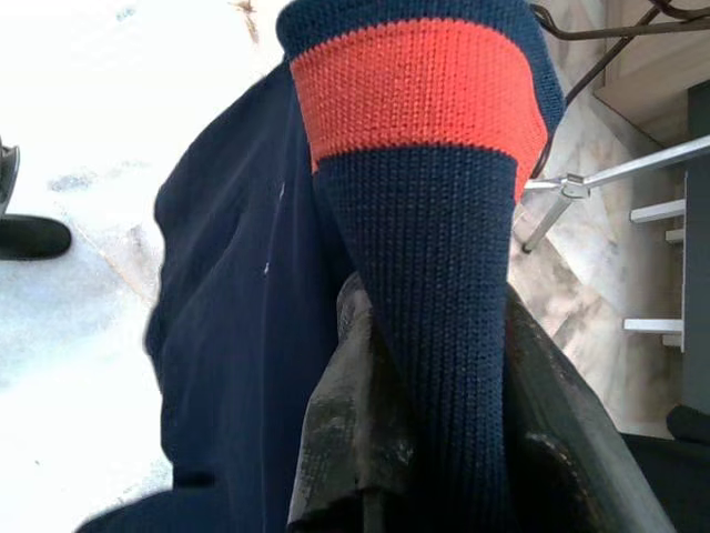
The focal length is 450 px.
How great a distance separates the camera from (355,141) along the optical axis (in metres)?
0.06

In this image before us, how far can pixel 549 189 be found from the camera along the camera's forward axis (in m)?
0.89

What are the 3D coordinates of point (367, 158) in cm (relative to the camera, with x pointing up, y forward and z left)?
(1.4, 6.0, -0.2)

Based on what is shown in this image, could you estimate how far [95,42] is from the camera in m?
0.75

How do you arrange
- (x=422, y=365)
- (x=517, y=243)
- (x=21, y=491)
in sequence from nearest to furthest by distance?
1. (x=422, y=365)
2. (x=21, y=491)
3. (x=517, y=243)

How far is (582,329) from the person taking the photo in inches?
49.68

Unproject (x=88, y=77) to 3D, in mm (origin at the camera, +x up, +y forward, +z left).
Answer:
(304, 737, 436)

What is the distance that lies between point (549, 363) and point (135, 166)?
817 millimetres

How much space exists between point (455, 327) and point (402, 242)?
1.3cm

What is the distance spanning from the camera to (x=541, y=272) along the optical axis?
1206mm

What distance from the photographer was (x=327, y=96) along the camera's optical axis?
0.06 meters

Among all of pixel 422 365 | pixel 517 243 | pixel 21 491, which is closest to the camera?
pixel 422 365

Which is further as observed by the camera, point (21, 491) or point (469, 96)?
point (21, 491)

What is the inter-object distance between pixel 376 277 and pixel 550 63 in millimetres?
49

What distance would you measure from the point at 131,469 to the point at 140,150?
51.8cm

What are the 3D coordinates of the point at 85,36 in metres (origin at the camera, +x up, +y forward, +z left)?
(0.375, 0.745, 0.445)

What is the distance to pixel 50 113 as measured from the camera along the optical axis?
2.304 ft

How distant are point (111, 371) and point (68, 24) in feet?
1.86

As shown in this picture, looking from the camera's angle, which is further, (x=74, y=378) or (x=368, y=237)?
(x=74, y=378)

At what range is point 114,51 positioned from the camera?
0.76 meters

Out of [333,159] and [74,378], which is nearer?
[333,159]

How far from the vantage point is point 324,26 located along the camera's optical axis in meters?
0.06
